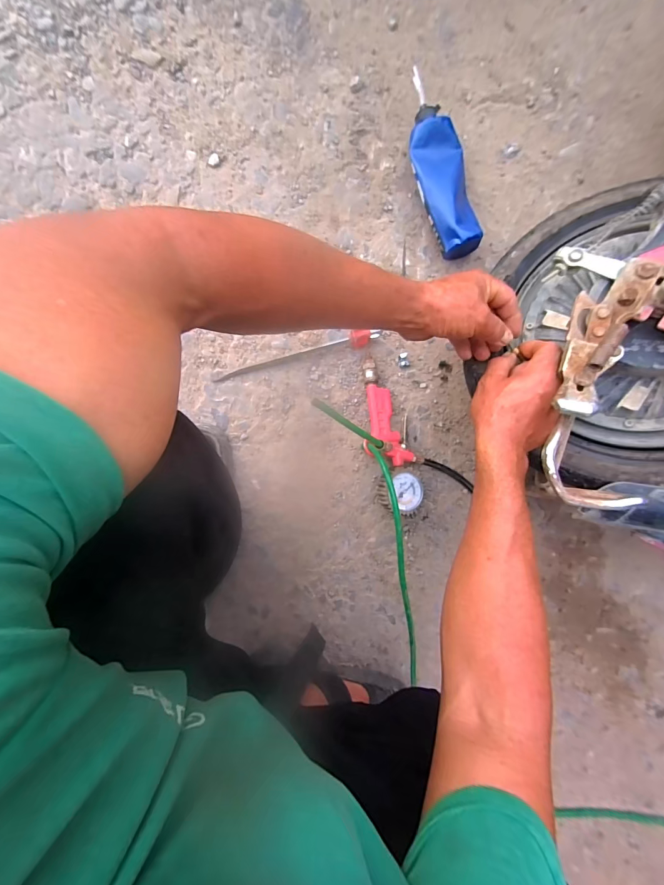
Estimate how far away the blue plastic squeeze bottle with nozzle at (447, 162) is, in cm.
50.8
